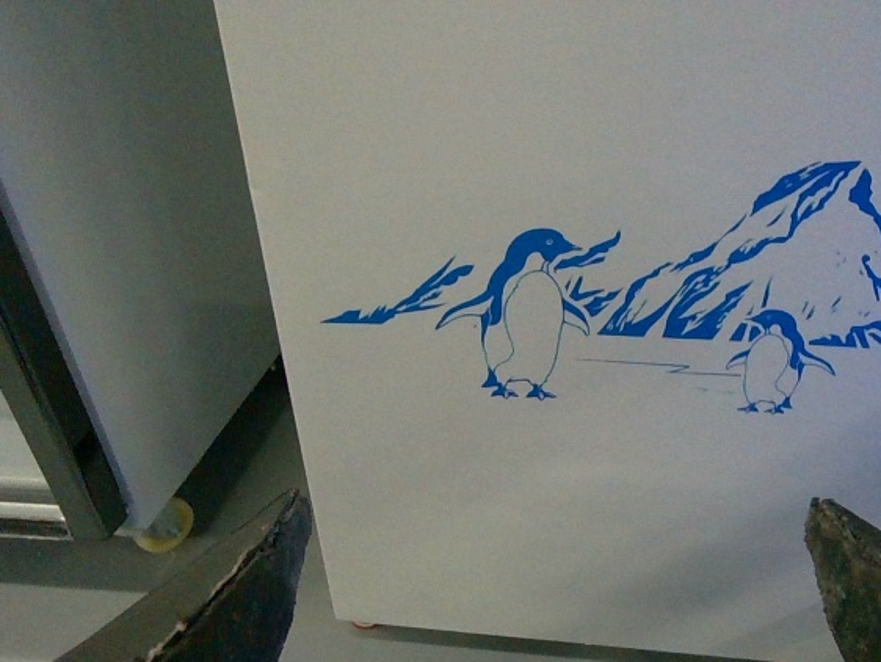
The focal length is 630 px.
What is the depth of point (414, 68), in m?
0.346
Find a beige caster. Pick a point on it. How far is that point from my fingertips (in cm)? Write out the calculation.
Where the fingertips would meet: pixel (556, 517), depth ≈ 10.2 cm
Beige caster: pixel (163, 529), depth ≈ 73.9 cm
Forward = object depth − fingertip depth = 73.9 − 10.2 = 63.7 cm
Right of the fingertips ≈ -41.1 cm
Down from the fingertips ≈ 15.0 cm
Straight-line distance = √(forward² + right² + down²) = √(63.7² + (-41.1)² + 15.0²) = 77.3 cm
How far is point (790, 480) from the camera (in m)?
0.470
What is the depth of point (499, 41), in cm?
33.5
